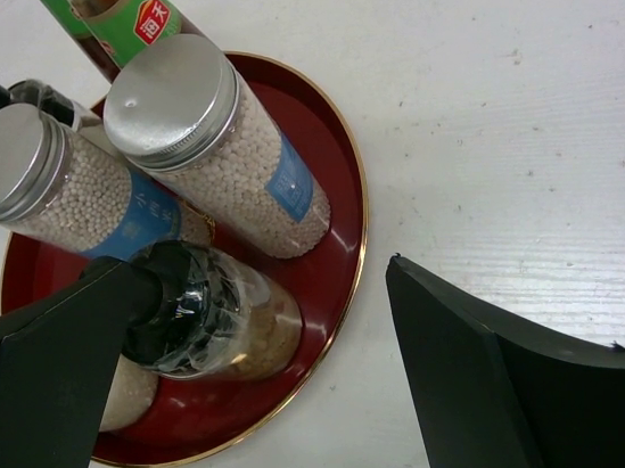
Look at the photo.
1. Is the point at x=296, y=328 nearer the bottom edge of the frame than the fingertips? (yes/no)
yes
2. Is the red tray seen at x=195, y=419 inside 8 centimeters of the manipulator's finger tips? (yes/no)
no
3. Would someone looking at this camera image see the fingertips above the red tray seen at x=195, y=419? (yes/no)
yes
